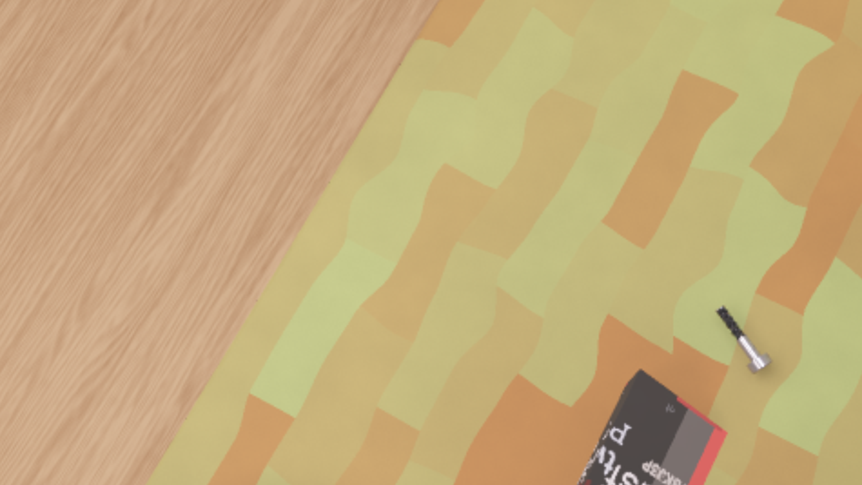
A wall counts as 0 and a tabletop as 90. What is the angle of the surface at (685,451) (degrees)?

about 58 deg

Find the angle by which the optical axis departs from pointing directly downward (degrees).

about 19 deg

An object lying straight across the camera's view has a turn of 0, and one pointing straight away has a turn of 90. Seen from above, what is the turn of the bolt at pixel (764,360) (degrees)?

about 58 deg

